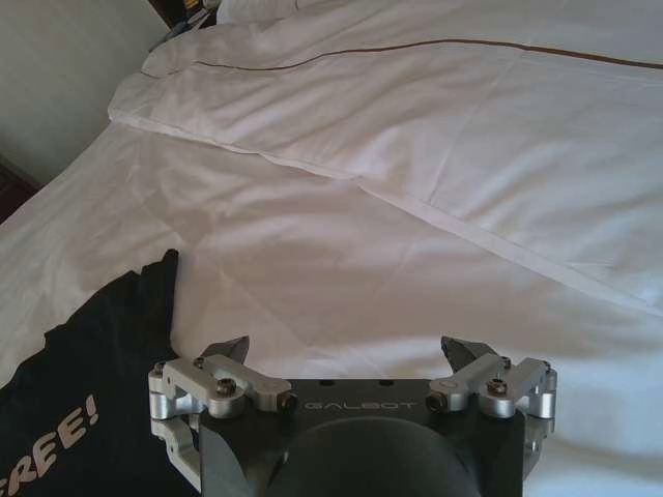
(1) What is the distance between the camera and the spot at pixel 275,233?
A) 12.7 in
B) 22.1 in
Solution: B
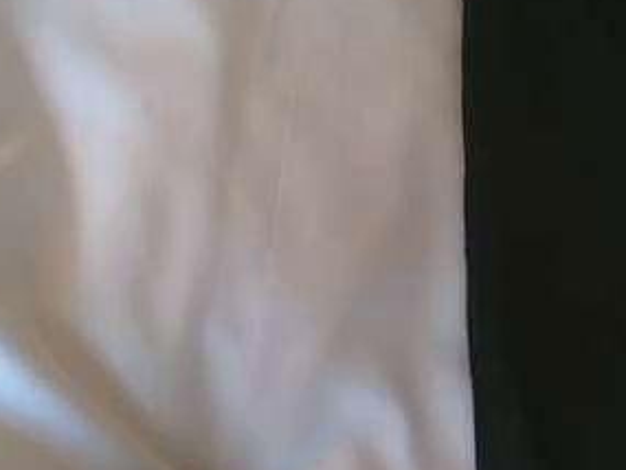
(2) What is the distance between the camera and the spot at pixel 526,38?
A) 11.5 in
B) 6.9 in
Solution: A
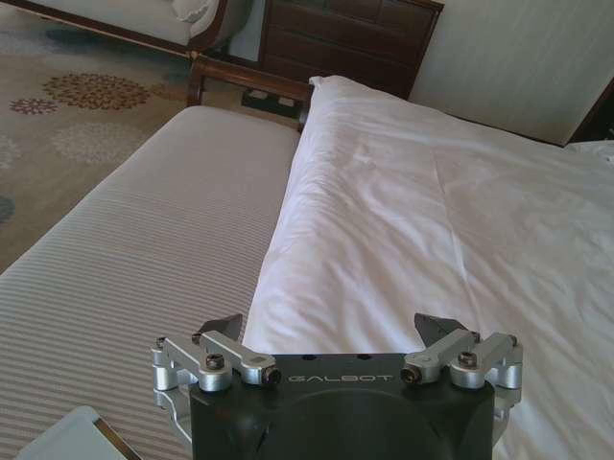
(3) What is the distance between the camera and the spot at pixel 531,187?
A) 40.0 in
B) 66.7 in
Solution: A
